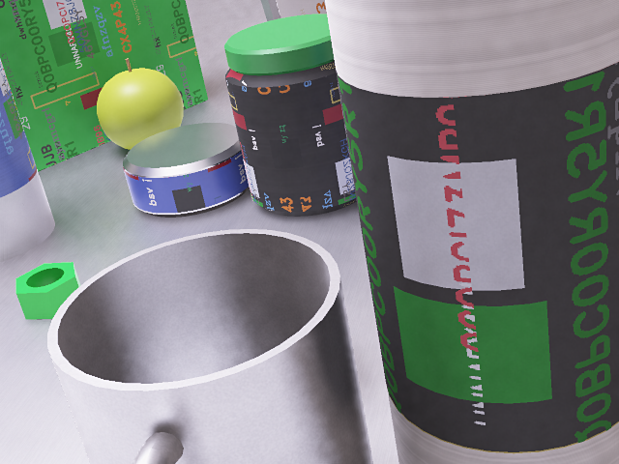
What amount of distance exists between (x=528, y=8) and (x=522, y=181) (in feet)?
0.145

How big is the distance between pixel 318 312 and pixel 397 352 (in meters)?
0.041

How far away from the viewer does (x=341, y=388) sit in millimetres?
258

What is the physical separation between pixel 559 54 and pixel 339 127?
0.300 meters

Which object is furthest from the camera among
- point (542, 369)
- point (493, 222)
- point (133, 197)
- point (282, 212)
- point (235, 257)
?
point (133, 197)

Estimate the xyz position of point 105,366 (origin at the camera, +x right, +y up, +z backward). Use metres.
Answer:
(-0.069, -0.045, -0.295)

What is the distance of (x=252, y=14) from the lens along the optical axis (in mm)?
1063

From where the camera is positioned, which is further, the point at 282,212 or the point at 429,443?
the point at 282,212

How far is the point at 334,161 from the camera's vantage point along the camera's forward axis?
20.27 inches

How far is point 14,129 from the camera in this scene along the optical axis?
0.542 meters

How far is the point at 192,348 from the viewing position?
0.321 m

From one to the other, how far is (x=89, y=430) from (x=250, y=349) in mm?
87

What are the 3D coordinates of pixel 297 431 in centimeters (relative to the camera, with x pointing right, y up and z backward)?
(-0.3, -5.6, -24.5)

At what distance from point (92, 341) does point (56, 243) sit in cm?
29.0

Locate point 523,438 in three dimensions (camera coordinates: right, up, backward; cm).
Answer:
(6.4, -6.2, -26.4)

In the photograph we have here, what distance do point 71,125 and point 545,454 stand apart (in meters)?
0.527

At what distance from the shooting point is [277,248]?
297mm

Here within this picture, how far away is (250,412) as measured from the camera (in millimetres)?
234

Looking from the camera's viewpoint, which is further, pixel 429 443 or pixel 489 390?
pixel 429 443

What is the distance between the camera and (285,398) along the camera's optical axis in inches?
9.39

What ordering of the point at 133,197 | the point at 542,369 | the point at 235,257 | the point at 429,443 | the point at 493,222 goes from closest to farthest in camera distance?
1. the point at 493,222
2. the point at 542,369
3. the point at 429,443
4. the point at 235,257
5. the point at 133,197

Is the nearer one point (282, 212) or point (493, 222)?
point (493, 222)

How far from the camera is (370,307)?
42.9 cm
